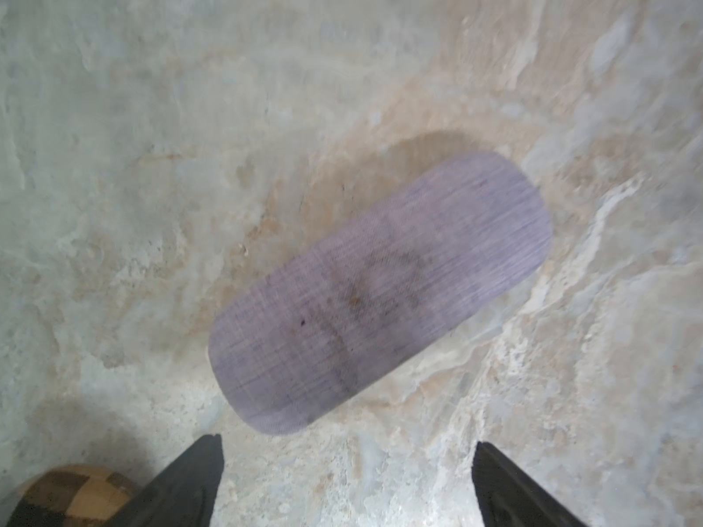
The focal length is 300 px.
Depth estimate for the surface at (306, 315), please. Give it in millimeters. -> about 115 millimeters
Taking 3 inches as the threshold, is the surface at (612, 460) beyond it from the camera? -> yes
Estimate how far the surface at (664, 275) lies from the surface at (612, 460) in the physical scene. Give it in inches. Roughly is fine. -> about 4 inches
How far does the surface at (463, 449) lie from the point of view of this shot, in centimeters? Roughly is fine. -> about 14 centimeters
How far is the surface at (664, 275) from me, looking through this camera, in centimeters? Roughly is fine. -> about 15 centimeters
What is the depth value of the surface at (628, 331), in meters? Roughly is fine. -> about 0.15 meters
